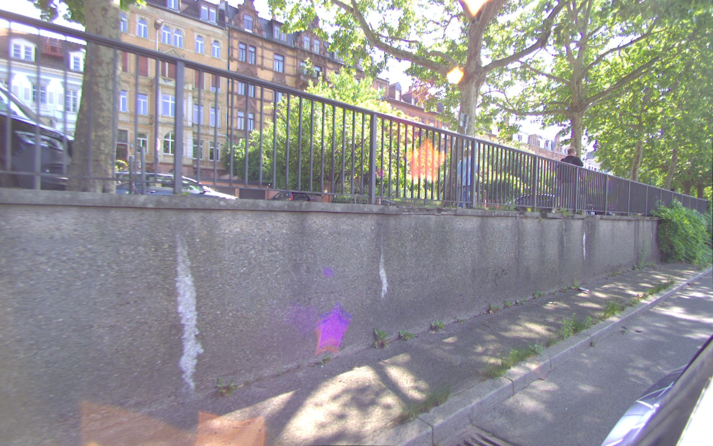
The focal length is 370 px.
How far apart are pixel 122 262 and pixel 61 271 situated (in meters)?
0.32

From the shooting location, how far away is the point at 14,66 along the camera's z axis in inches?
84.4

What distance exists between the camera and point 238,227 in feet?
9.51

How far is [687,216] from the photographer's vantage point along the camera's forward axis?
1215 cm

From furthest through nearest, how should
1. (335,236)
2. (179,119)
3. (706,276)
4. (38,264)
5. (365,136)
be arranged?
(706,276) > (365,136) > (335,236) > (179,119) > (38,264)

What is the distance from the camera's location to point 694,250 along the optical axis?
12.8 metres

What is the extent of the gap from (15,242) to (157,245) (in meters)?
0.72

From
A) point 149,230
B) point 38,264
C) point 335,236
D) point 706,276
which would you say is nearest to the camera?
point 38,264

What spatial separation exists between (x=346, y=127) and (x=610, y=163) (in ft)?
154

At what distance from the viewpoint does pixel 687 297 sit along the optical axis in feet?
23.3

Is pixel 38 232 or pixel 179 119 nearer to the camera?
pixel 38 232

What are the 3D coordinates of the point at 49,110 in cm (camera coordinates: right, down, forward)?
(-186, -64, 227)

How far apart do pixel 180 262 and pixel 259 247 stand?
2.02 ft

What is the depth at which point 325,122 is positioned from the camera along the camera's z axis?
3.59 metres

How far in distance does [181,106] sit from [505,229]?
184 inches

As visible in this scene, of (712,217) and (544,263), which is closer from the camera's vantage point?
(544,263)

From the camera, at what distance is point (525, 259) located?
235 inches

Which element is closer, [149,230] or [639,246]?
[149,230]

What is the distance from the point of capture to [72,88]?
2.31 m

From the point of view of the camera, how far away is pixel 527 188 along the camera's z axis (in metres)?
6.44

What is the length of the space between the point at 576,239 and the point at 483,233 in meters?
3.43

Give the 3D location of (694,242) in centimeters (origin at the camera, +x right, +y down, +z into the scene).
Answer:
(1137, 74, 1223)

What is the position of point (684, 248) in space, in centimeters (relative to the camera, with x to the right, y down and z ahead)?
(1089, 94, 1207)
